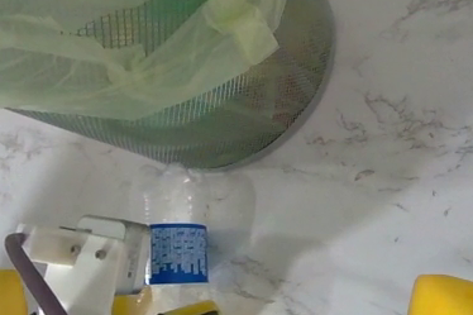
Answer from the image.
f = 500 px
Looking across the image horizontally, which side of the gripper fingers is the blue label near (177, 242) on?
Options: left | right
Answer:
left
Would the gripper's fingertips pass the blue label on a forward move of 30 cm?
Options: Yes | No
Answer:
Yes
